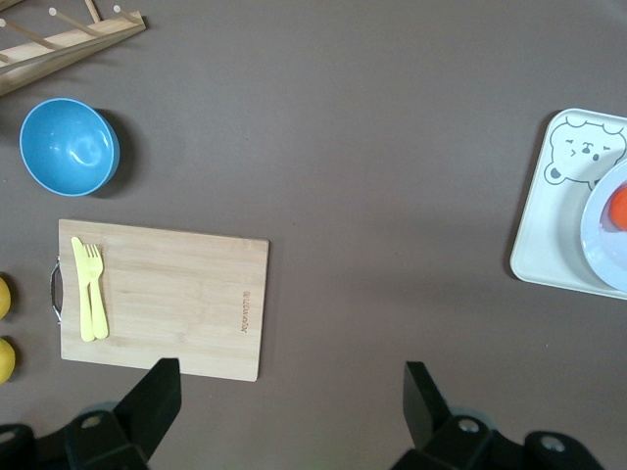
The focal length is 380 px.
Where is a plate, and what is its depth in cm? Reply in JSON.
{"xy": [603, 240], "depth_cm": 58.6}
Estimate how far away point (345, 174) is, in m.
0.580
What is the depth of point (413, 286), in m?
0.608
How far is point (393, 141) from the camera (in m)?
0.571
